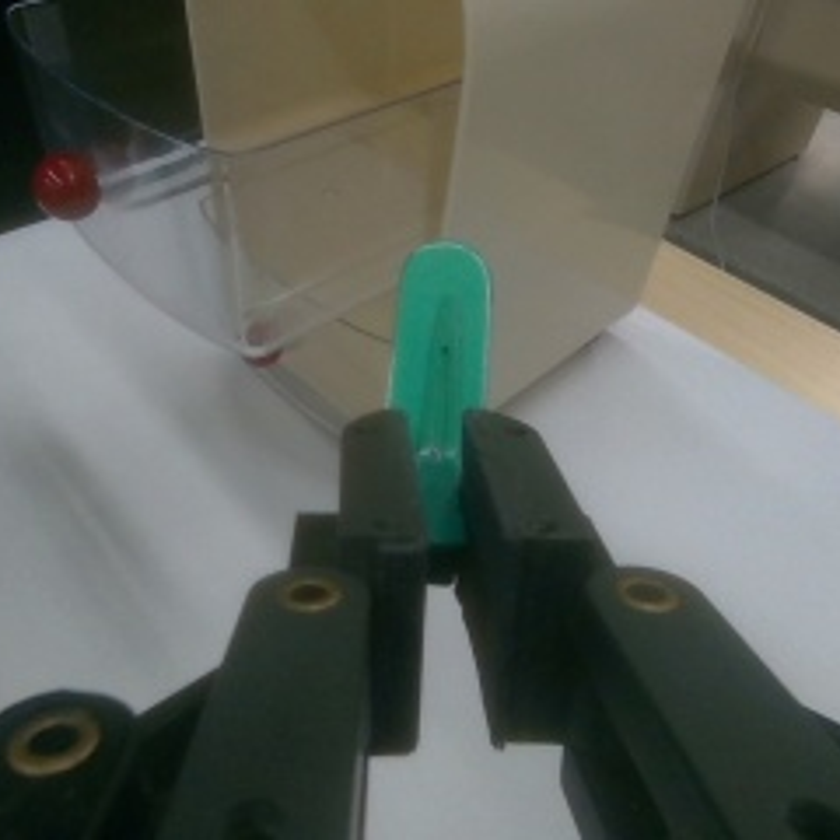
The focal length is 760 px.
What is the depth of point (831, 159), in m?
1.940
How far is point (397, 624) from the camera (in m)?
0.076
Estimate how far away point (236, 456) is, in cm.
32.5
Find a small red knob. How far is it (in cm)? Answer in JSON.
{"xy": [64, 180], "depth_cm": 19.2}
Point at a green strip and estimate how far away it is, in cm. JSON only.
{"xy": [446, 372], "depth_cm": 12.5}
